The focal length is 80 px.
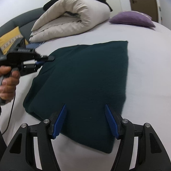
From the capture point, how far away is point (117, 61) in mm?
183

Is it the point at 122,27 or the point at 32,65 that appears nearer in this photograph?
the point at 32,65

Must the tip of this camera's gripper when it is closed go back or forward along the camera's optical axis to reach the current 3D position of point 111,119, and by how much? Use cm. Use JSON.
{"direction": "back", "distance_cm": 3.9}

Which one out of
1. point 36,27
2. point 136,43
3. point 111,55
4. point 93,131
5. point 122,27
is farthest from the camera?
point 36,27

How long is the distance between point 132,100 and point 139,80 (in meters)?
0.062

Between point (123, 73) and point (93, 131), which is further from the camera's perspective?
point (123, 73)

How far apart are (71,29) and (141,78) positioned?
0.551 m

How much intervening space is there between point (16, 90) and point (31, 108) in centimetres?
26.3

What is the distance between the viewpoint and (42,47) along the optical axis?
1.969 ft

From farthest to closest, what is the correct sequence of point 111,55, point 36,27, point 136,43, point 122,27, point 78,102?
point 36,27, point 122,27, point 136,43, point 111,55, point 78,102

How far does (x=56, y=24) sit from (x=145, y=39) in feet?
2.227

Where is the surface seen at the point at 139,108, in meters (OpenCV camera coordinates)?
(0.111, 0.048, 0.137)

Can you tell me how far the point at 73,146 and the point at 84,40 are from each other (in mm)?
455

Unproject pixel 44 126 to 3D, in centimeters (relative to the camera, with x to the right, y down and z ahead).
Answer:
(-4.0, 4.1, 6.6)

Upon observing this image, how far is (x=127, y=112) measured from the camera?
0.142 meters

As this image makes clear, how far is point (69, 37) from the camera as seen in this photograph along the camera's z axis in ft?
1.699

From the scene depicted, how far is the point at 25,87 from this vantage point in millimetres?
296

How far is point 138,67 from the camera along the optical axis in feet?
0.646

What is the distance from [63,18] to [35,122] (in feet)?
2.412

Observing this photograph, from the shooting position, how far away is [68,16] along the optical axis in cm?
47.6

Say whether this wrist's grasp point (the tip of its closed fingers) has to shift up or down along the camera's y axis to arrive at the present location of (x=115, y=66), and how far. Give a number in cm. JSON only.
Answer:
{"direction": "up", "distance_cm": 8.1}

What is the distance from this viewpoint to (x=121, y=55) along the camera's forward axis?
191 mm

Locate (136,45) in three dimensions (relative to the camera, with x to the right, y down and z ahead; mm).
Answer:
(216, -171, 262)

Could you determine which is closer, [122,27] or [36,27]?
[122,27]

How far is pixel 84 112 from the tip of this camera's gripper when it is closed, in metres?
0.014

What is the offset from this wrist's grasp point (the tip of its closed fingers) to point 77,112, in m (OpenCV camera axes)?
(-0.014, 0.012, 0.011)

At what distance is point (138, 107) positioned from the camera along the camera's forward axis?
13.9cm
